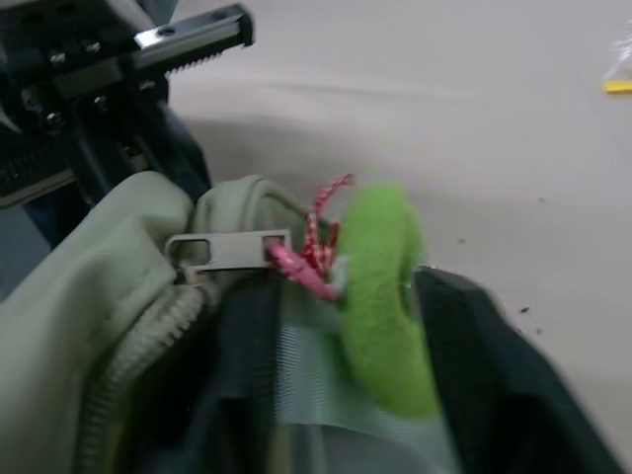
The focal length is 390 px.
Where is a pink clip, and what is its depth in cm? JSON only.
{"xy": [292, 264], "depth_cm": 8.6}
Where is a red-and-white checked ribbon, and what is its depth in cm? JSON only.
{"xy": [319, 254], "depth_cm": 10.0}
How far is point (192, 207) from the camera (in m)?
0.106
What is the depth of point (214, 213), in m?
0.100
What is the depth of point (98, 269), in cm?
7.1
